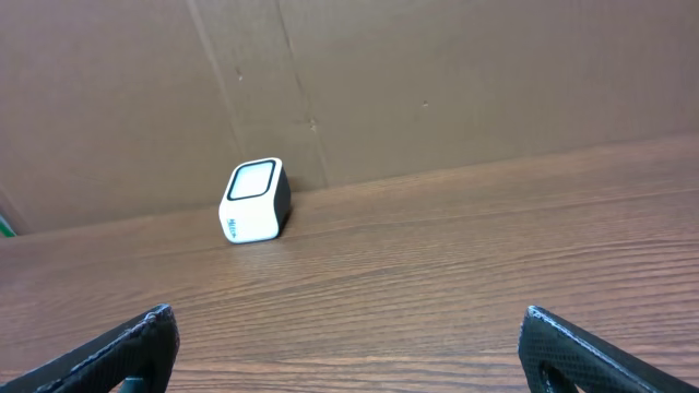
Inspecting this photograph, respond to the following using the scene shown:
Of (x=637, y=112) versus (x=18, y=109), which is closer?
(x=637, y=112)

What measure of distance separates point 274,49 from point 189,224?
0.351 meters

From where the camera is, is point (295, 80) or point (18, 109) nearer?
point (295, 80)

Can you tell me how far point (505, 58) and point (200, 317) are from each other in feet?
1.792

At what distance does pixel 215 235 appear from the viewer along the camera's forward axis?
0.592m

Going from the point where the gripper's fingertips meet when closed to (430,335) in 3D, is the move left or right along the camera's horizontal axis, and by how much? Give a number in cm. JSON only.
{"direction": "right", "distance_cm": 7.5}

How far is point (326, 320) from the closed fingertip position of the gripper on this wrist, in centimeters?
28.0

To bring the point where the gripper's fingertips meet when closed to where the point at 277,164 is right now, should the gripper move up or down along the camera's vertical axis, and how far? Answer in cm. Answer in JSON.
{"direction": "up", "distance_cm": 8.4}

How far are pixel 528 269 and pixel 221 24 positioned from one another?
565mm

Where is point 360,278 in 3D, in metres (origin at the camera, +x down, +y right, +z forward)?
(0.096, 0.017, 0.404)

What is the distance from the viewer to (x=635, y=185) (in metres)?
0.442

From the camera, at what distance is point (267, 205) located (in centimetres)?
51.6

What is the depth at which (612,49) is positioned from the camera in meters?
0.499

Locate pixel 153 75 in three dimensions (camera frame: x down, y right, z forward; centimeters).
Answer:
(-21.4, -34.6, 63.2)

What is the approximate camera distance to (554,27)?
0.498 m

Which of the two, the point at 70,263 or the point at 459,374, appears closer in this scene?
the point at 459,374

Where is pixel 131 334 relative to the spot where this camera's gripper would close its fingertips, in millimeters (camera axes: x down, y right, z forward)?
(-5, -46, -19)

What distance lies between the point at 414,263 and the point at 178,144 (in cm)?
52.5

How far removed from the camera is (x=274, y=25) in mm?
558

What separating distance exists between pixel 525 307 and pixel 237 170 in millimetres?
460

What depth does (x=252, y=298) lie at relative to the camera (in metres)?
0.417

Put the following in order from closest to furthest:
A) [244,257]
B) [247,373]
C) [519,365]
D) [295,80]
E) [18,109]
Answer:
[519,365], [247,373], [244,257], [295,80], [18,109]

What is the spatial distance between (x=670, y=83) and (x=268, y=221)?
0.616 meters

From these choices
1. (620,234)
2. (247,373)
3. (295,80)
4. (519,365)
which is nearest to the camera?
(519,365)

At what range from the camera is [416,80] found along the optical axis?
22.09 inches

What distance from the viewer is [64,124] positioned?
2.346 ft

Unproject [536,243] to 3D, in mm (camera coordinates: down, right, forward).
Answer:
(54, 209, 386)
